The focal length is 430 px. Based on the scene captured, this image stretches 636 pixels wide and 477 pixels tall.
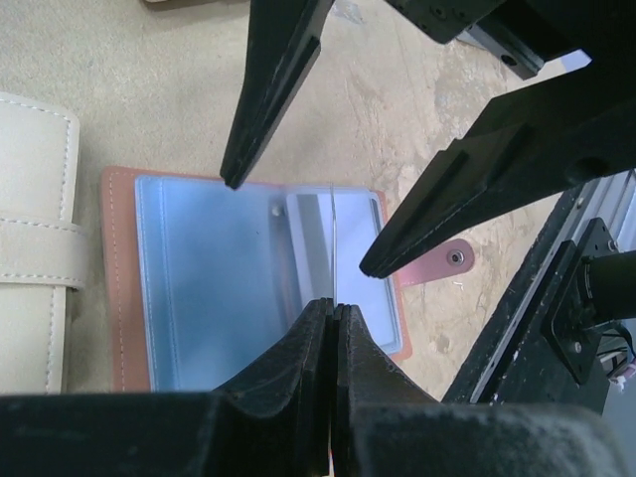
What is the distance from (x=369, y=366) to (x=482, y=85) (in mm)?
376

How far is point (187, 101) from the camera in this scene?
217 millimetres

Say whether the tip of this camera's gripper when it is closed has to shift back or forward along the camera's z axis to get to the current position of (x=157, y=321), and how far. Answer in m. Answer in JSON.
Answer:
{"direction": "forward", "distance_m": 0.026}

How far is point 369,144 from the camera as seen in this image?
0.933 ft

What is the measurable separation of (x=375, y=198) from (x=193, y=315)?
0.125m

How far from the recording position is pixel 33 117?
0.497 feet

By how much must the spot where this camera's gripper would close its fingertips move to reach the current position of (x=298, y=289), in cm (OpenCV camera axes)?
(-1.6, 0.0, 6.8)

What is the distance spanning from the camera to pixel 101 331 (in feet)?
0.570

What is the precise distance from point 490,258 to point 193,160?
0.789ft

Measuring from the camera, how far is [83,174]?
18.3cm

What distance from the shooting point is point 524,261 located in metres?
0.368

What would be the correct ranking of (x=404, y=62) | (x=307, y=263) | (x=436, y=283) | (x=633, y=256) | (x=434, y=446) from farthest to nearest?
(x=633, y=256) > (x=404, y=62) > (x=436, y=283) > (x=307, y=263) > (x=434, y=446)

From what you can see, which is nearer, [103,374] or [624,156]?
[624,156]

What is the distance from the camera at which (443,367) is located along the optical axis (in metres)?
0.278

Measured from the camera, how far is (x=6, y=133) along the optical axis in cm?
14.6

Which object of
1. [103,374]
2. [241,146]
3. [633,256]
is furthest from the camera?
[633,256]

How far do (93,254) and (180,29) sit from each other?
0.403ft

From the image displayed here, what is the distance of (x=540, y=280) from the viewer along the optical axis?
38.3cm

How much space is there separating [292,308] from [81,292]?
3.52 inches

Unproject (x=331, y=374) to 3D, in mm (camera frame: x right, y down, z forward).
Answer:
(3, 29, 91)

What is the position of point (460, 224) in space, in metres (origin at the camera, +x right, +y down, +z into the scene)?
(0.041, -0.004, 0.120)

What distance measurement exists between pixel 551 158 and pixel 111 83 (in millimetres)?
185

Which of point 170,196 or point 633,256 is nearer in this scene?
point 170,196

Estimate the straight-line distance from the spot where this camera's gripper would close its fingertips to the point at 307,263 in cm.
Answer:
7.5

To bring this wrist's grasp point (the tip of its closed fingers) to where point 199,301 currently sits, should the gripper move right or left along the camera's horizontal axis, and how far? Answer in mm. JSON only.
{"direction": "left", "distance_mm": 56}

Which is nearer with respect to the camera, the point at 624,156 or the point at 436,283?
the point at 624,156

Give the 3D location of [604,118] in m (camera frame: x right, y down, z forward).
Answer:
(0.056, -0.024, 0.079)
